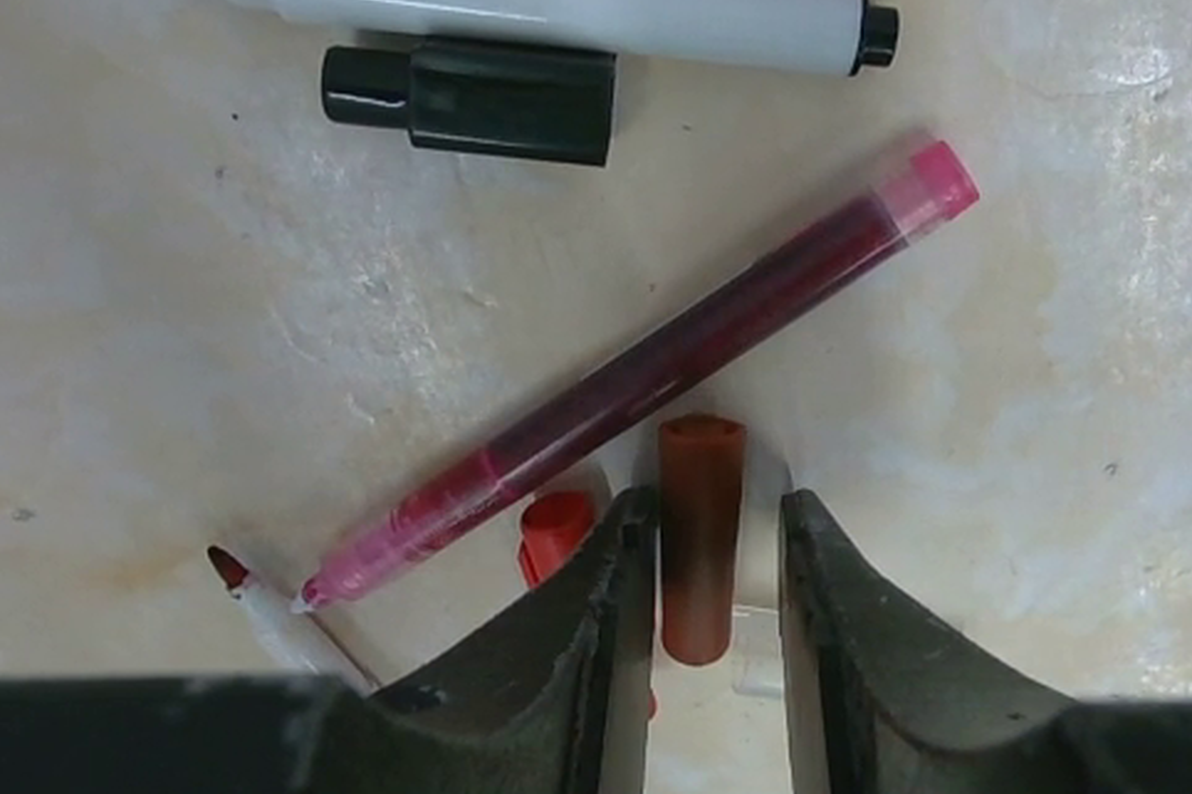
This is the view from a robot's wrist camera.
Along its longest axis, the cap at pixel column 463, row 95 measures 32 mm.
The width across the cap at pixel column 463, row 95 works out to 12 mm.
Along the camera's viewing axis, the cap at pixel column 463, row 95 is 109 mm out.
